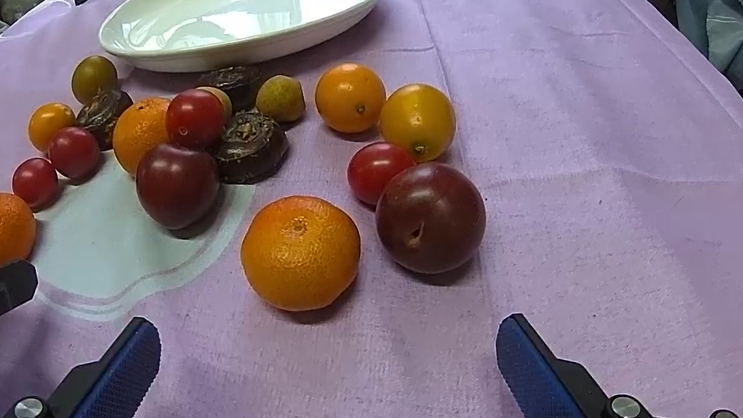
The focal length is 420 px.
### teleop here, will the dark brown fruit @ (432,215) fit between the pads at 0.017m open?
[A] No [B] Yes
A

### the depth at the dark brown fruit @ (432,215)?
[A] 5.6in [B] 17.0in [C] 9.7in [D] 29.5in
A

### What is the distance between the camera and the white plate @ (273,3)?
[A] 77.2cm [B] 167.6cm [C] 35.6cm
C

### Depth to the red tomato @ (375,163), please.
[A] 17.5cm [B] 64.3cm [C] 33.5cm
A

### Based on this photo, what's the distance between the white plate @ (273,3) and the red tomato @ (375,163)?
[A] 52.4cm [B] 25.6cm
B

